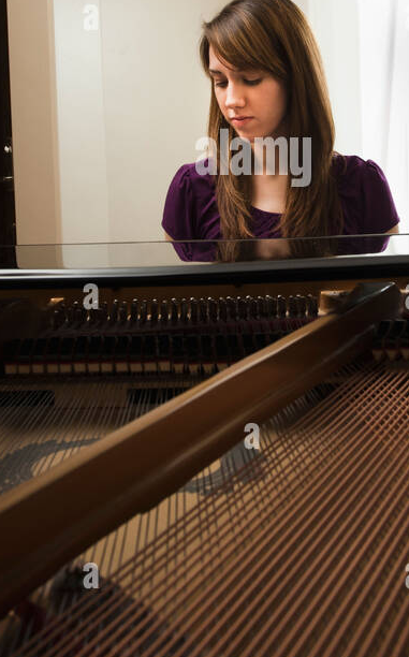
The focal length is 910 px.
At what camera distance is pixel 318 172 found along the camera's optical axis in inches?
103

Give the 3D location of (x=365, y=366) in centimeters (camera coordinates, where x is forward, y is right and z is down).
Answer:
(138, 24, 6)

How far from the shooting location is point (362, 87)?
15.6 feet

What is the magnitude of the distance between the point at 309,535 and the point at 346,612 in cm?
14

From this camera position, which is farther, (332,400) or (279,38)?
(279,38)

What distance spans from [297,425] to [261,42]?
163 cm

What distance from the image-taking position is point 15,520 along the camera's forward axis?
0.70 meters

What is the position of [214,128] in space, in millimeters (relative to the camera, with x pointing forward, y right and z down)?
(2702, 29, -607)

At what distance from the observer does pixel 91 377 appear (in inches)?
56.5

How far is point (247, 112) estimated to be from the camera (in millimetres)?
2550

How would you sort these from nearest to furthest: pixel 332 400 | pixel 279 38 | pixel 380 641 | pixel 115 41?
1. pixel 380 641
2. pixel 332 400
3. pixel 279 38
4. pixel 115 41

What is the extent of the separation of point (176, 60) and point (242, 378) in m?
4.35

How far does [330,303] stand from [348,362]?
0.09 meters

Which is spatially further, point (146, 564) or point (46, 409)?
point (46, 409)

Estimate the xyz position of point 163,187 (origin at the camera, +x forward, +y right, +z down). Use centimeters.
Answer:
(506, -23, -80)

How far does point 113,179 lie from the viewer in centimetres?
481

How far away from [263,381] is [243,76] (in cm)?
168

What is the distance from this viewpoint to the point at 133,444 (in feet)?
2.77

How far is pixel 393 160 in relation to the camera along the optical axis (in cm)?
473

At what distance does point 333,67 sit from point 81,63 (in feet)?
4.50

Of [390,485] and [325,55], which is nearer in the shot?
[390,485]

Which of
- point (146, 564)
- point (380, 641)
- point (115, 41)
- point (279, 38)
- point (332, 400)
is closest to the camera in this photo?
point (380, 641)

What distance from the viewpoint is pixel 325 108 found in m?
2.58
